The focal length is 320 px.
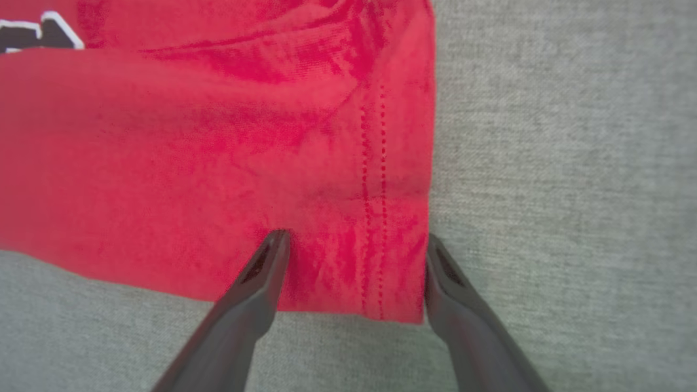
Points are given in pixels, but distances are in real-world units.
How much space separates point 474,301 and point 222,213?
0.280ft

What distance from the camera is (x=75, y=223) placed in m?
0.13

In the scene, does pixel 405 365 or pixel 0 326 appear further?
pixel 0 326

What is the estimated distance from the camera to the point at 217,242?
0.11m

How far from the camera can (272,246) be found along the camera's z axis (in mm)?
96

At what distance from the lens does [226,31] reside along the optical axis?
11.5 centimetres

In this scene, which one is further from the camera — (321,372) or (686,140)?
(321,372)

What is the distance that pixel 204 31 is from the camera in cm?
11.7

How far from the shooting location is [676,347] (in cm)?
8.4

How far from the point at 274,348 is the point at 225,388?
2.16 inches

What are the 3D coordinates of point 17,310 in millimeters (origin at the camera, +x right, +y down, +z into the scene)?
(-167, 57, 148)

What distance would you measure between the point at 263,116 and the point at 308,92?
1.7 cm

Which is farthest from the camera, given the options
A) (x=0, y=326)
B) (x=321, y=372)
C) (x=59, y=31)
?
(x=0, y=326)

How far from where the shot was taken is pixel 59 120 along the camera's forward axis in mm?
127

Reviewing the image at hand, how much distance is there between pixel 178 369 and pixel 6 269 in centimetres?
16.5

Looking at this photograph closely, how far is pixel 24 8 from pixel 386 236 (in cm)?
19.6

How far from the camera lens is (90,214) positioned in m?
0.13

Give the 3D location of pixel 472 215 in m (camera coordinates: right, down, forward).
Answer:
(0.037, 0.006, 0.097)

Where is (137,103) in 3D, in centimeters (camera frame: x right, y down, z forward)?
(-7.7, -3.4, 11.6)

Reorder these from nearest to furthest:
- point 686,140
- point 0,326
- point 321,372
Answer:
point 686,140 → point 321,372 → point 0,326

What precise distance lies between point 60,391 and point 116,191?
11.0 centimetres

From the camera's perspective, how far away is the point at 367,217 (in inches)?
3.83
